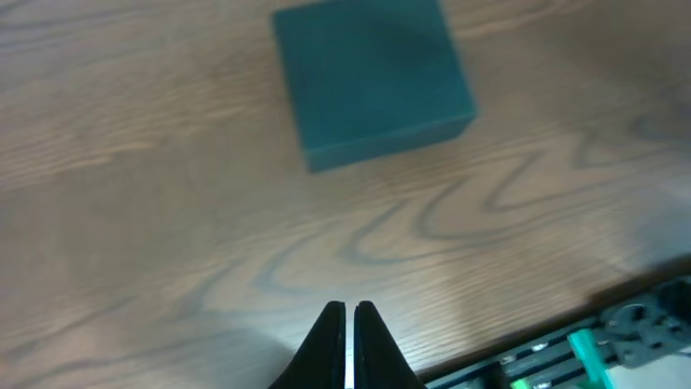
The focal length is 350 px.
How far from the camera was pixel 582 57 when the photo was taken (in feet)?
1.626

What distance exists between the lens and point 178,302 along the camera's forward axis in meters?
0.427

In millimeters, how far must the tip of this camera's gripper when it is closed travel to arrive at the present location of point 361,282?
348

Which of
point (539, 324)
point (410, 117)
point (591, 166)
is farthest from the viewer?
point (591, 166)

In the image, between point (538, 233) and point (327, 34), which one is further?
point (538, 233)

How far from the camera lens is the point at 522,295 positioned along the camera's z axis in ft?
1.426

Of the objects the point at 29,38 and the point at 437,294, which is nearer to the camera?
the point at 437,294

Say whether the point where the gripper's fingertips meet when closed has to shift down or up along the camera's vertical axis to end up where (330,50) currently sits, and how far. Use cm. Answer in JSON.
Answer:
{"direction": "up", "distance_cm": 19.9}

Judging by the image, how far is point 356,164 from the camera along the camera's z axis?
0.462 m

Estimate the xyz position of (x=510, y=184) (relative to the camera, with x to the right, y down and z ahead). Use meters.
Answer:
(0.213, -0.014, 0.460)

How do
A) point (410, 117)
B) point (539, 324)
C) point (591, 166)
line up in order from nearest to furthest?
1. point (410, 117)
2. point (539, 324)
3. point (591, 166)

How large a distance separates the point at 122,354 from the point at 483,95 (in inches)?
22.28

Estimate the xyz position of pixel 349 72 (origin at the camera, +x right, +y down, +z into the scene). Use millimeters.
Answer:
(1, -138, 396)

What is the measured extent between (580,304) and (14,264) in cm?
70.6

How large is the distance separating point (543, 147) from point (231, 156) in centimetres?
41.7

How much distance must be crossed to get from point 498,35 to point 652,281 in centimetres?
38.4

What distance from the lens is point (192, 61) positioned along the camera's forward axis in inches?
19.13

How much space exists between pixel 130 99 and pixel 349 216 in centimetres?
33.9

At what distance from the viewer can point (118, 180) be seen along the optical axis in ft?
1.488

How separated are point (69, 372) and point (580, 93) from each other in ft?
2.447

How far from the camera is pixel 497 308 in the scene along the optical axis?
1.415 feet

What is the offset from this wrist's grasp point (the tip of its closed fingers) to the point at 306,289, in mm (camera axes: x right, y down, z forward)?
(-51, 82, 337)

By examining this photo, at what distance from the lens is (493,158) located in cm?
46.7

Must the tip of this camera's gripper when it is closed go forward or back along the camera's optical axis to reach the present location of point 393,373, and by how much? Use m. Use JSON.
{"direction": "back", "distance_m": 0.037}

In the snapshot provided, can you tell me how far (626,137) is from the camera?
0.475 meters

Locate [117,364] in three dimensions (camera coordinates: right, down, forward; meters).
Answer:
(-0.275, 0.202, 0.413)

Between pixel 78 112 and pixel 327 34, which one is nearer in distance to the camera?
pixel 327 34
